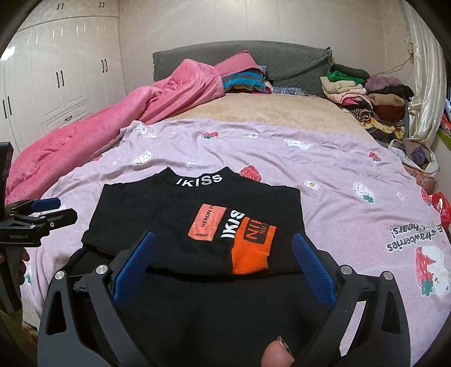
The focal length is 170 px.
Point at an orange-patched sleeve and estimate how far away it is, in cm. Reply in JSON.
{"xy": [248, 251], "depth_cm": 21.3}
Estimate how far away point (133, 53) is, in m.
1.767
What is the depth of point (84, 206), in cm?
31.3
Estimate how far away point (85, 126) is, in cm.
59.1
